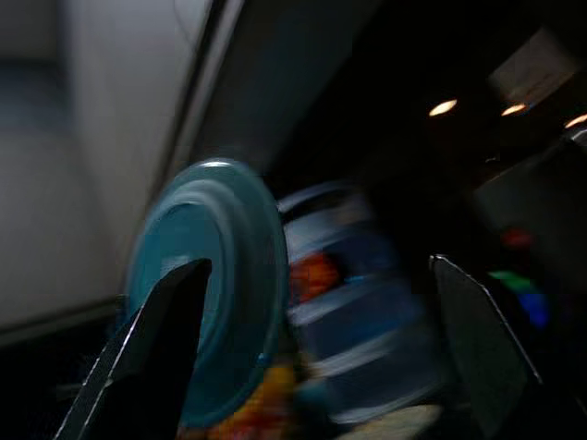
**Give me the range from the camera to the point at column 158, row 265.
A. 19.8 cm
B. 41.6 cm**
A.

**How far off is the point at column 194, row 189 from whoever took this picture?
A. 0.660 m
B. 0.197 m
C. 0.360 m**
B.

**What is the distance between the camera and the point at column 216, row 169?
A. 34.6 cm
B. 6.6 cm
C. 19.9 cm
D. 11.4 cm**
C.

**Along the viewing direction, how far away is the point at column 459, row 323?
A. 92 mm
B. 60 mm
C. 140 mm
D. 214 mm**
A.

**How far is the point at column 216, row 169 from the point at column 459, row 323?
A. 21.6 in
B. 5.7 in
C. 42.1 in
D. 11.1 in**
B.

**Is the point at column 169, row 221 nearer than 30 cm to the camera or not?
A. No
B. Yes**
B.

